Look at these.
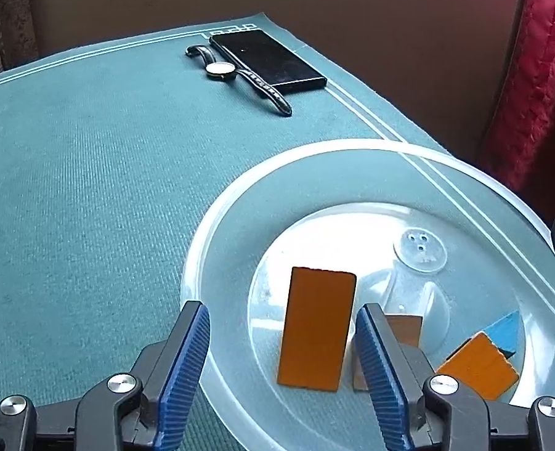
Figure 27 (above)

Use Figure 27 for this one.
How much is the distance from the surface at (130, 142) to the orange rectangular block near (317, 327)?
0.216m
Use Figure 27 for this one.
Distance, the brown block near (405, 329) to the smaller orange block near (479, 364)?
0.040m
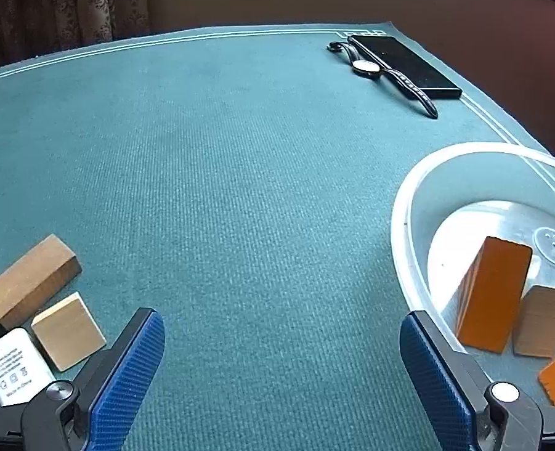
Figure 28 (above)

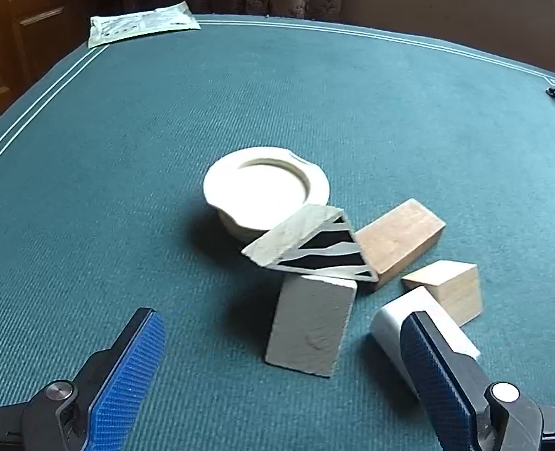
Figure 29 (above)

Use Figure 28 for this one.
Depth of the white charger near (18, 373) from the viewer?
0.129m
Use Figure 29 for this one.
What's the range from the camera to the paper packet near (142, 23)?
0.425m
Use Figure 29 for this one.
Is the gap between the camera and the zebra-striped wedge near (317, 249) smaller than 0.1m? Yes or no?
no
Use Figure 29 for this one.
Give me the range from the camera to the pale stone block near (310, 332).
0.151m
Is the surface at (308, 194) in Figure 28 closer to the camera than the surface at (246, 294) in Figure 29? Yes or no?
no
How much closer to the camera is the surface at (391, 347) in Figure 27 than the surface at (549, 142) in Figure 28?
0.546m
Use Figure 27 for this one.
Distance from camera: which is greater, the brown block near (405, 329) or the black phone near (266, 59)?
the black phone
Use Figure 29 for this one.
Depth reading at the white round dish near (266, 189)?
0.201m
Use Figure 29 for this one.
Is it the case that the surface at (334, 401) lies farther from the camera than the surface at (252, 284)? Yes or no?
no
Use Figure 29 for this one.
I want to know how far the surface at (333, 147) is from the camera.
0.264m
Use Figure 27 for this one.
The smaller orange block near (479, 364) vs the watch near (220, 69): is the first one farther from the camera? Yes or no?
no
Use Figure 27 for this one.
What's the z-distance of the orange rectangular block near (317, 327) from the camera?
0.167m
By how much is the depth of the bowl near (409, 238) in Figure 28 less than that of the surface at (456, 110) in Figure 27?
0.510m
